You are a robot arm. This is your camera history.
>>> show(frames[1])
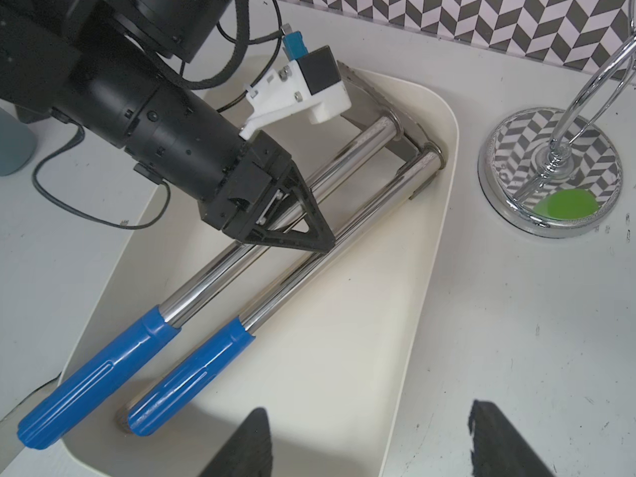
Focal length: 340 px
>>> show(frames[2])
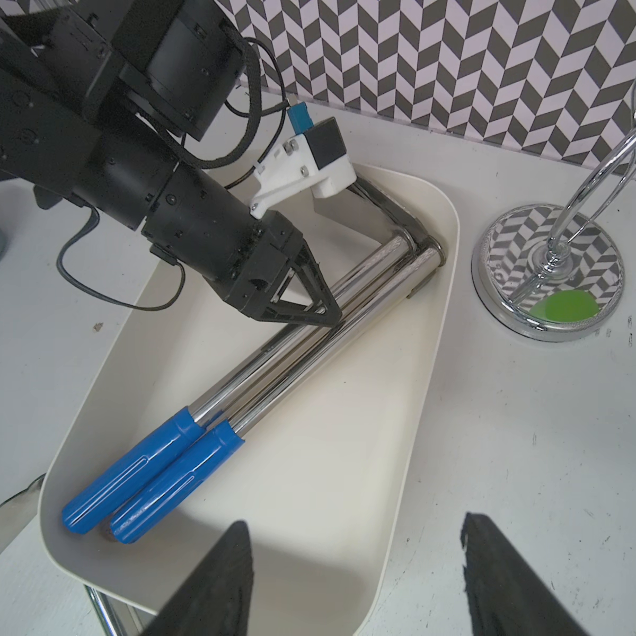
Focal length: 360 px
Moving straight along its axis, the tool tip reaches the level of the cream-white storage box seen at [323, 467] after 17.4 centimetres.
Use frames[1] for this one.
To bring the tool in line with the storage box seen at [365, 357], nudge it right.
